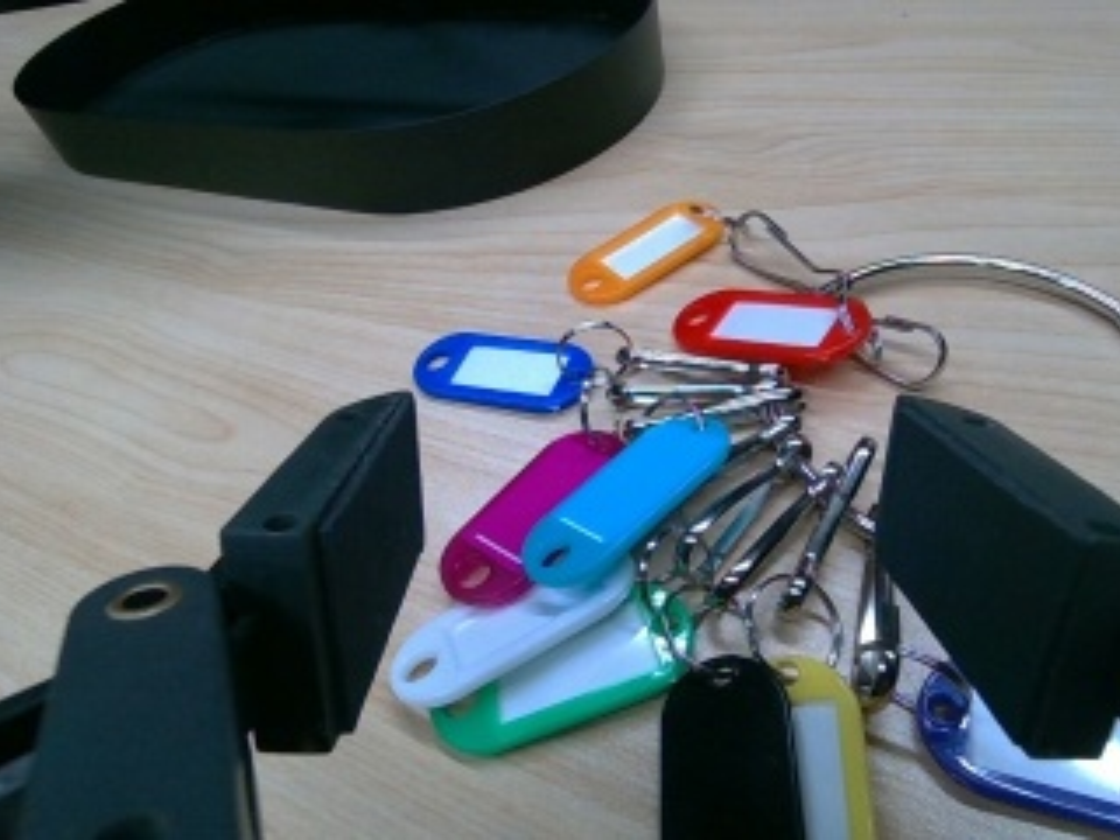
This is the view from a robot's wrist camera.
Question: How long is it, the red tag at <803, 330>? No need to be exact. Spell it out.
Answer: five centimetres

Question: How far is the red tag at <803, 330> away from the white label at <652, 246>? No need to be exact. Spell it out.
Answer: six centimetres

